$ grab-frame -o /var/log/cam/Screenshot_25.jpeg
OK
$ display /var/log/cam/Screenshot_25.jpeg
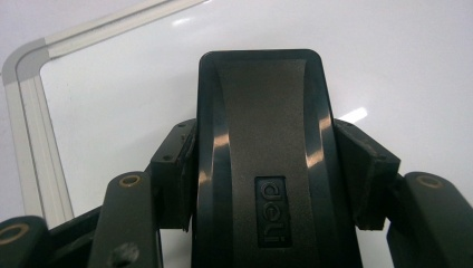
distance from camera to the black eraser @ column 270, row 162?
3.2 in
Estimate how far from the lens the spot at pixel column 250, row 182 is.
3.1 in
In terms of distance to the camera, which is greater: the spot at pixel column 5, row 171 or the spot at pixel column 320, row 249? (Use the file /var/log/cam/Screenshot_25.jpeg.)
the spot at pixel column 5, row 171
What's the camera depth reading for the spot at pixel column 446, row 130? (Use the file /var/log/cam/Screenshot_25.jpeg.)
4.7 in
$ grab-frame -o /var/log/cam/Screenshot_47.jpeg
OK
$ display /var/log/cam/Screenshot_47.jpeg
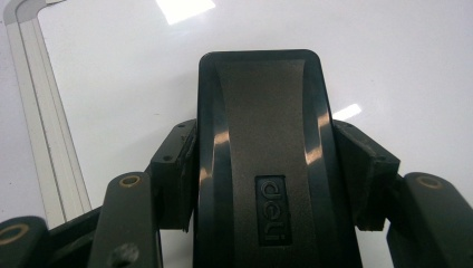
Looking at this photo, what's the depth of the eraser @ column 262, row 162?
3.2 in
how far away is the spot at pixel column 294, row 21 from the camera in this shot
5.9 in
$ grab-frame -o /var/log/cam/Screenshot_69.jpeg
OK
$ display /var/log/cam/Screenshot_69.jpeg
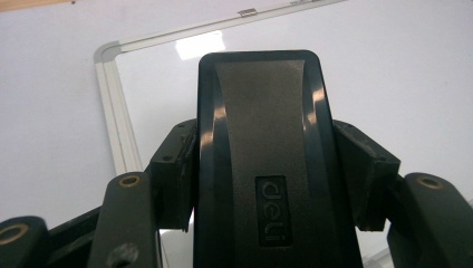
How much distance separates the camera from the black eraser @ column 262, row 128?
3.4 in
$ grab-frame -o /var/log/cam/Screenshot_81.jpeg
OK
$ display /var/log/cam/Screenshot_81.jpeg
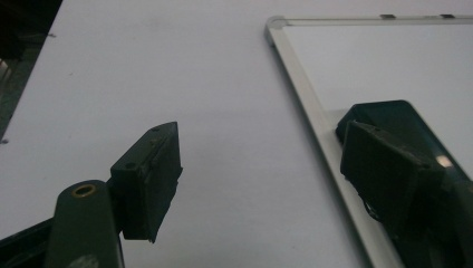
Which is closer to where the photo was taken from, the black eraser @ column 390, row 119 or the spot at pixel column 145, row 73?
the black eraser @ column 390, row 119
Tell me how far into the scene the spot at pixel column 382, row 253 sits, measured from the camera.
5.5 in
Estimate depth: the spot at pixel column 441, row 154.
6.0 in
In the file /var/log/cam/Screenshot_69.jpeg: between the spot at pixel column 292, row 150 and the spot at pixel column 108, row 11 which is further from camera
the spot at pixel column 108, row 11
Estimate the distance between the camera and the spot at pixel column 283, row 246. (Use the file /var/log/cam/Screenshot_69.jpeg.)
2.8 in
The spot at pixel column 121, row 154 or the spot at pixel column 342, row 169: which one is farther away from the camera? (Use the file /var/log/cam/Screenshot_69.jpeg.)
the spot at pixel column 121, row 154
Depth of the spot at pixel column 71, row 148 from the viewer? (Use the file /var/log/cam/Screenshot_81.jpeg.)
6.6 in
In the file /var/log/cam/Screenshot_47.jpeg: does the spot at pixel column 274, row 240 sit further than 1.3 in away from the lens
yes
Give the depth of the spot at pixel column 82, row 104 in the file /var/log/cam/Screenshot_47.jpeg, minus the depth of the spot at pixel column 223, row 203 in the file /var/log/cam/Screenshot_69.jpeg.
2.0 in
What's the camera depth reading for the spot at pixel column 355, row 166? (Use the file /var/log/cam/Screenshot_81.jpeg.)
3.6 in
